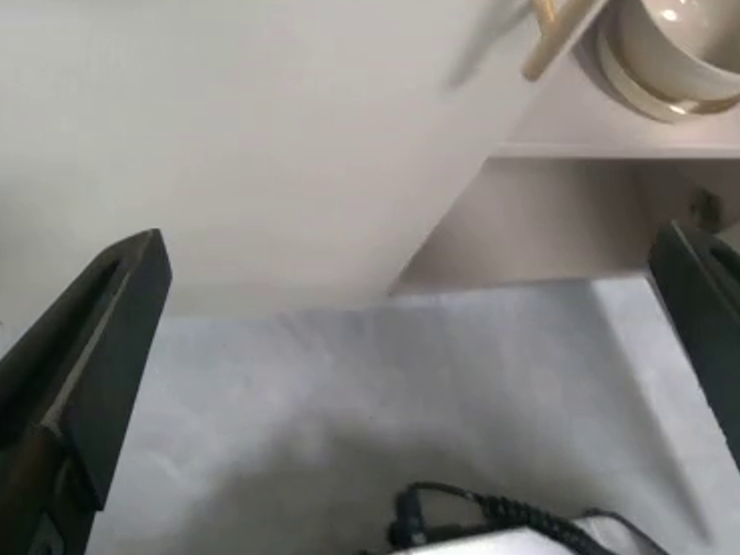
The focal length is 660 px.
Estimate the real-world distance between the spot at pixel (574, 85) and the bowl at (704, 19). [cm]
14.5cm
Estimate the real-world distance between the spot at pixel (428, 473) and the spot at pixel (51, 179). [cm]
59.5cm
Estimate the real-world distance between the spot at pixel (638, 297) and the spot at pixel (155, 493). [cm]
72.7cm
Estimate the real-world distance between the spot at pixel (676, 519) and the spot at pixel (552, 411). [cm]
21.8cm
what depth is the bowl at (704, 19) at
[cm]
58.6cm
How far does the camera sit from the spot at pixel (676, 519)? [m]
0.873m
